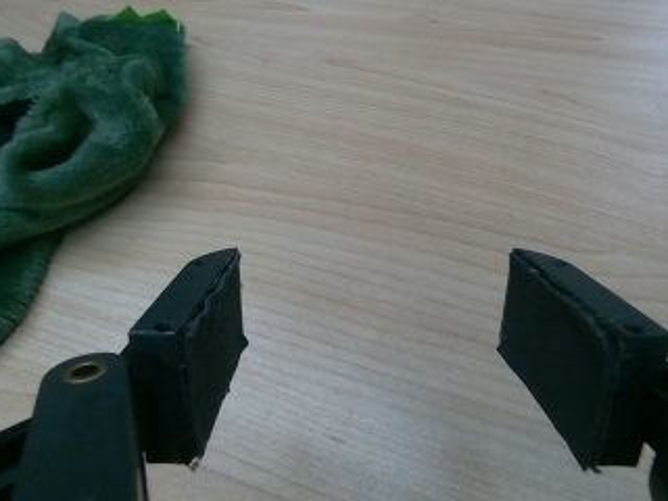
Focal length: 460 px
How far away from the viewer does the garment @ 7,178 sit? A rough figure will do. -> about 6 inches
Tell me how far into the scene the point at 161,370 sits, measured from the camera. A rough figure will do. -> about 3 inches
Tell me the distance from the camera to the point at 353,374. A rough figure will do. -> about 6 inches
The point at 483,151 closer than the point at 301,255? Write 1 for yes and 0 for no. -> 0
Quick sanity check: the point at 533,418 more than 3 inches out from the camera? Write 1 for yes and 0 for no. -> 1
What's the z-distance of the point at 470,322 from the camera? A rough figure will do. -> about 6 inches
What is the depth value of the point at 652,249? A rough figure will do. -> about 6 inches
